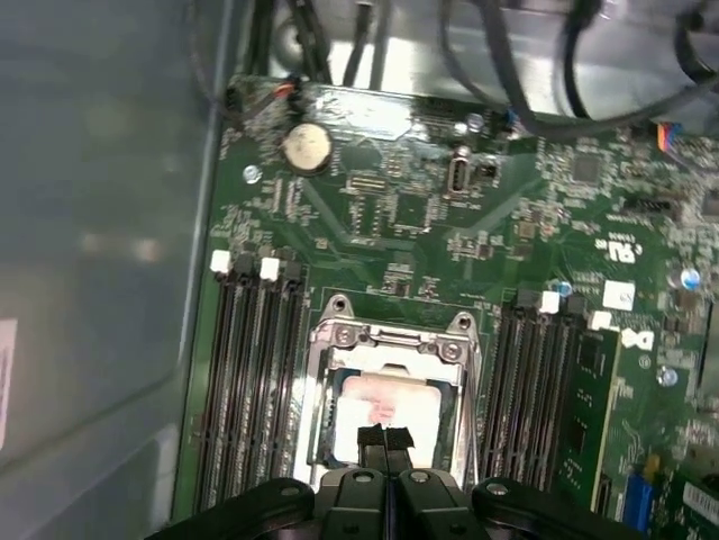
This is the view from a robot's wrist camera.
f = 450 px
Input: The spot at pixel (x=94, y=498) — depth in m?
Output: About 0.145 meters.
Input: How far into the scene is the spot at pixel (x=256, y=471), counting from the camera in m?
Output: About 0.201 meters.
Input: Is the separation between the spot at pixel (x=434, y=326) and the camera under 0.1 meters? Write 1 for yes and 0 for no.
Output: 0
